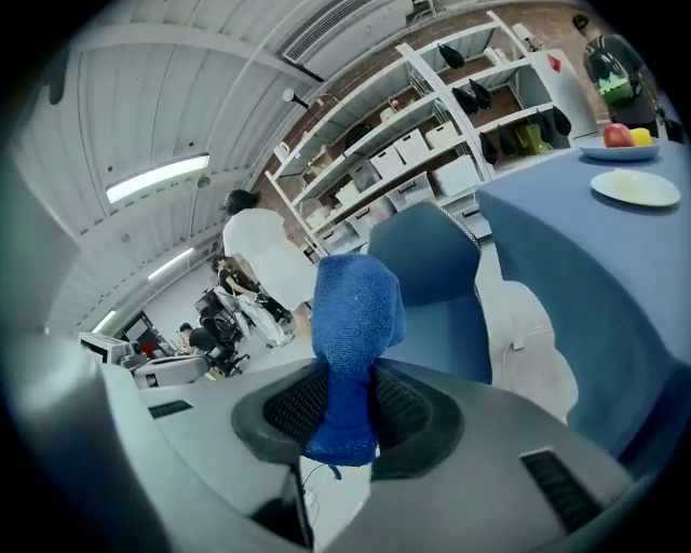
As for the point at column 310, row 366 and the point at column 311, row 196, the farther away is the point at column 311, row 196.
Between the point at column 274, row 339 and the point at column 248, row 233, the greater distance from the camera belongs to the point at column 274, row 339.
The point at column 204, row 225 sits 304 cm from the camera.
The Euclidean distance from the point at column 274, row 339 to the point at column 293, row 142 measures 299 cm.
Measured from the camera, the point at column 231, row 143 is 166 cm away.
In the real scene, the point at column 310, row 366 and the point at column 204, row 225 are separated by 471 cm, point to point.
The vector from the point at column 248, row 233 to the point at column 231, row 143 has a length of 203 cm.
The distance between the lens and the point at column 293, row 142 is 196 cm.
